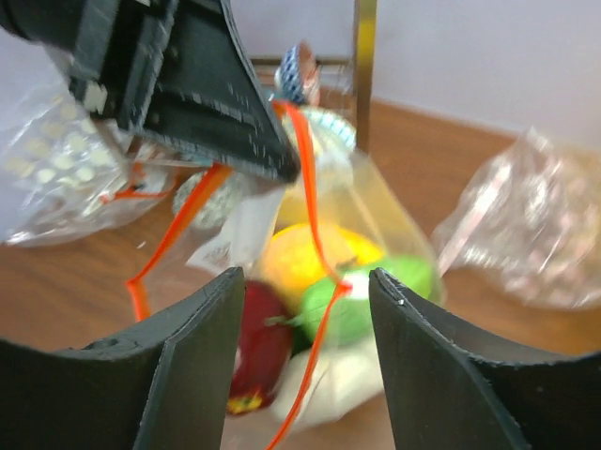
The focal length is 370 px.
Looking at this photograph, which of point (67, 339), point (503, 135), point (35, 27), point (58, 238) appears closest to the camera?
point (35, 27)

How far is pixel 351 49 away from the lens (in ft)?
2.211

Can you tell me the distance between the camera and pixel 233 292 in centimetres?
12.9

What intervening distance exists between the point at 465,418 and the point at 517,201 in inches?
19.42

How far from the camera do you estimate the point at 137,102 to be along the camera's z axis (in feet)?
0.505

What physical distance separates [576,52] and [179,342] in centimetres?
64.9

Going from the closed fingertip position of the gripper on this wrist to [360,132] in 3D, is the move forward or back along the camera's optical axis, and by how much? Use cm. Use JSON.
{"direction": "forward", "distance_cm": 35.4}

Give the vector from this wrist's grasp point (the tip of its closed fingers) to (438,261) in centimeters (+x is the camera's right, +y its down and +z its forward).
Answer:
(17.1, 2.2, 33.1)

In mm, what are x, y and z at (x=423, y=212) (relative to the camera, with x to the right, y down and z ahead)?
(173, -28, 557)

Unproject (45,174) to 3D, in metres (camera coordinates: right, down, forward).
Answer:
(-0.443, -0.095, 0.616)

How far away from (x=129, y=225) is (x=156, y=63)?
1.644ft

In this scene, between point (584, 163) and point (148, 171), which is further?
point (148, 171)

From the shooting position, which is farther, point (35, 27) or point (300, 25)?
point (300, 25)

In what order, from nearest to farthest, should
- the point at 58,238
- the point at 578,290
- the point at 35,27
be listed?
the point at 35,27, the point at 578,290, the point at 58,238

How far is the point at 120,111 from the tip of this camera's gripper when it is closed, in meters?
0.104

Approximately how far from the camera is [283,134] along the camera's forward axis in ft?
0.605

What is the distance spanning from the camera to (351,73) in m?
0.692

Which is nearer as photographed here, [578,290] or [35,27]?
[35,27]

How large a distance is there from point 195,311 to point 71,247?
1.942ft

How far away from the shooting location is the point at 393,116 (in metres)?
0.693

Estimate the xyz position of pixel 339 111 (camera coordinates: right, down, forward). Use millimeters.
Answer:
(57, -219, 675)

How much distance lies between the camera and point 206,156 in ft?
0.570

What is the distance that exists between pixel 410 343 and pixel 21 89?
2.403 ft

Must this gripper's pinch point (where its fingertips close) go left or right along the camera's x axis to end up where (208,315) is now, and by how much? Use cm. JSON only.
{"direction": "left", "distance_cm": 2.5}

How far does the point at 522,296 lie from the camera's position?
44.7 centimetres

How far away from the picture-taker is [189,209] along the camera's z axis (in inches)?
7.63

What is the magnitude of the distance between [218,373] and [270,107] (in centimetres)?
12.4
